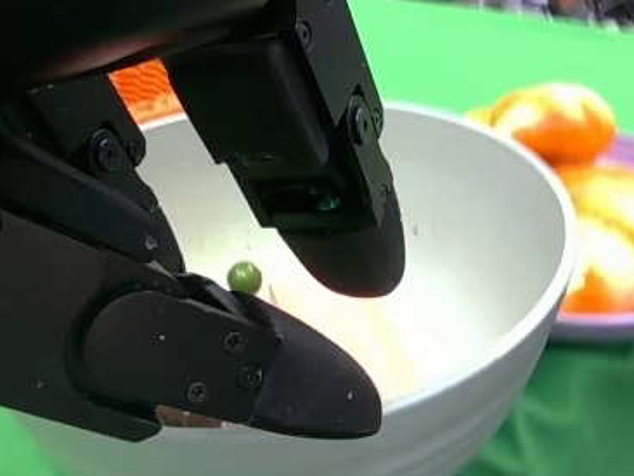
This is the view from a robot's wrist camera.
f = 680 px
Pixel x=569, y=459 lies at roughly 25.8 cm from the camera.
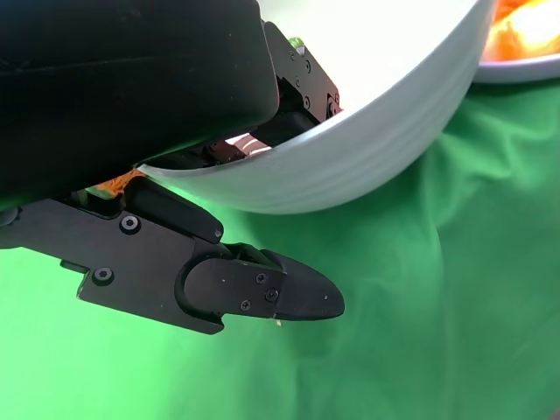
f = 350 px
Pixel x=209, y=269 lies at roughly 11.3 cm from the camera.
